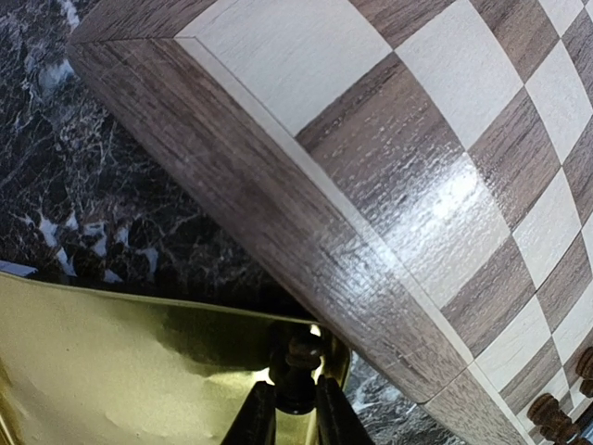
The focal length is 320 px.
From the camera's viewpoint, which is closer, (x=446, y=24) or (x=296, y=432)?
(x=446, y=24)

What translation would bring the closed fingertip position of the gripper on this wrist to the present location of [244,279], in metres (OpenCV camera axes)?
(-0.017, -0.036, 0.007)

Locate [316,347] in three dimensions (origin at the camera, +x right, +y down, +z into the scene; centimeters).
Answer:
(0.8, 3.5, 8.5)

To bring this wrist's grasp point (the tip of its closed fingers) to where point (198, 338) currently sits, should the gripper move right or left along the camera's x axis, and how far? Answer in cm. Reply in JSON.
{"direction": "left", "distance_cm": 3.3}

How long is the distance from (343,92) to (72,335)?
0.120 meters

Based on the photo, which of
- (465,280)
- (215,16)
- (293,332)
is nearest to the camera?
(215,16)

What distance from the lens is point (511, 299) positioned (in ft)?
0.266

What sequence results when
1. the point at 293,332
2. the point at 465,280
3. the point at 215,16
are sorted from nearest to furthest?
1. the point at 215,16
2. the point at 465,280
3. the point at 293,332

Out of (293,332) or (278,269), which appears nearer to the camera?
(278,269)

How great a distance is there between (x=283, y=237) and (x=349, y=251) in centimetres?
1.5

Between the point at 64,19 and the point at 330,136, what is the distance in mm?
102

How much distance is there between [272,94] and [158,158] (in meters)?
0.027

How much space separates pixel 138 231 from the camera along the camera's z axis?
0.305 ft

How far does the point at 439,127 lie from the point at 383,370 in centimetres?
6.6

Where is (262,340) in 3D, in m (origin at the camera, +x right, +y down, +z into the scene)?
(-0.009, 0.039, 0.101)

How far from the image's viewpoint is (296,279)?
0.231 feet

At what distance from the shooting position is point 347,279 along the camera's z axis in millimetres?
72

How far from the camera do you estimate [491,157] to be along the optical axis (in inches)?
2.74

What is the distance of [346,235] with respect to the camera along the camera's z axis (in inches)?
2.73

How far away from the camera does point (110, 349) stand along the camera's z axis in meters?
0.097

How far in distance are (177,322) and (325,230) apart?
0.062 metres

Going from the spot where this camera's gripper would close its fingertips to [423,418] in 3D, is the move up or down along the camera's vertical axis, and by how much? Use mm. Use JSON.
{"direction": "down", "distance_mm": 38}

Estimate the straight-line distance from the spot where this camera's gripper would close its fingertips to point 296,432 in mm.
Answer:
35

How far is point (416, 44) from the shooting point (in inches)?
2.41

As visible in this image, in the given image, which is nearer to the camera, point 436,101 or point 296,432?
point 436,101

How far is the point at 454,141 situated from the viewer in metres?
0.068

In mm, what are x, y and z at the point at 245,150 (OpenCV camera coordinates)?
(-9, -15, 63)
